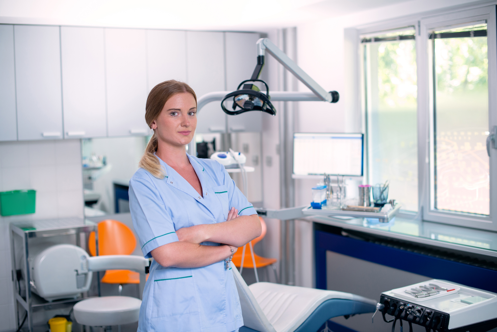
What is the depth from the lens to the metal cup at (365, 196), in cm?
275.6
